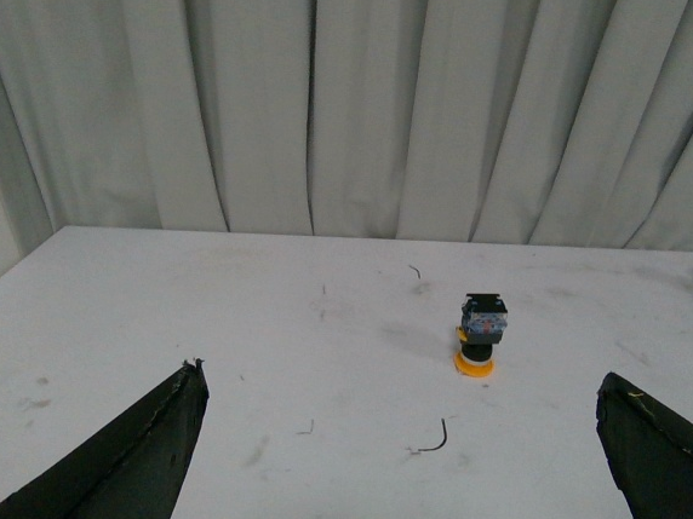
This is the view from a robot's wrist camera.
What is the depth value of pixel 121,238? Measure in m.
Around 0.690 metres
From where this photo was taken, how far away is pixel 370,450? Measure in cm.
Around 39.0 centimetres
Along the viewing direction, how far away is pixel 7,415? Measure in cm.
Around 41.3 centimetres
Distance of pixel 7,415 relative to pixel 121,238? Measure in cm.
Around 32.3 centimetres
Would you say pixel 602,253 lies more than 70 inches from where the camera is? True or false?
False
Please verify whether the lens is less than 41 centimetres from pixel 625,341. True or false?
False
